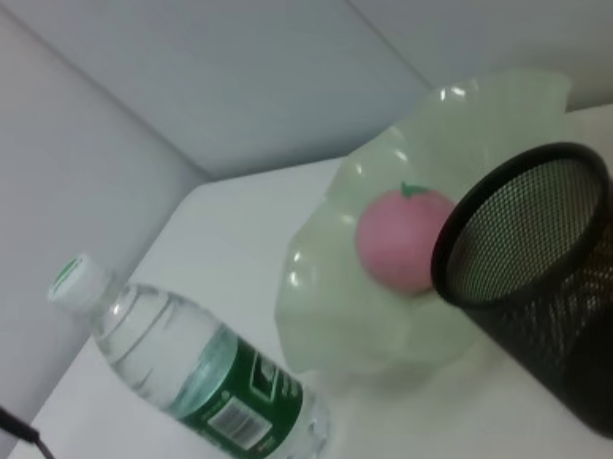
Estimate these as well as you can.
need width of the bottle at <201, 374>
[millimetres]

Probably around 58 millimetres.

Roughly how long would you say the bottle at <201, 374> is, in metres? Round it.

Around 0.18 metres long.

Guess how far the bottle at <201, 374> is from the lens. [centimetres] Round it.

51 centimetres or so.

